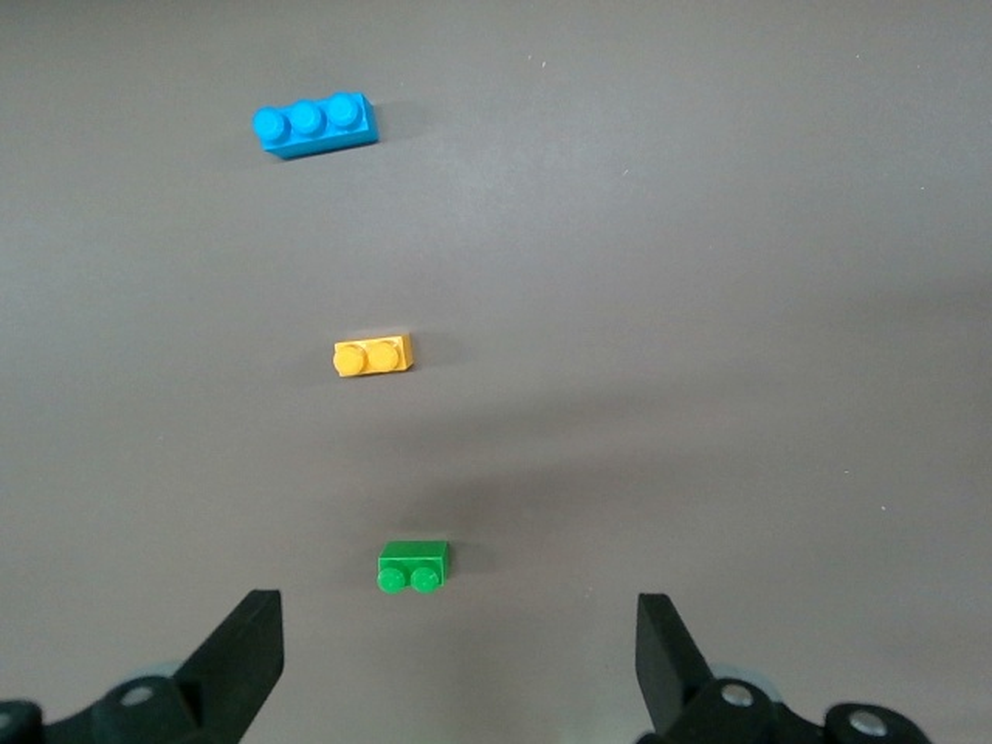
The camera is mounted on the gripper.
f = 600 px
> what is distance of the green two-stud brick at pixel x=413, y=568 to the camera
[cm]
about 57.6cm
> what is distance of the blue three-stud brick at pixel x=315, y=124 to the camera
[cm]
about 50.4cm
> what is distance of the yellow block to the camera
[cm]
about 53.7cm
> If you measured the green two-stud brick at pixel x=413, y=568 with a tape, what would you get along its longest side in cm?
about 6.8cm
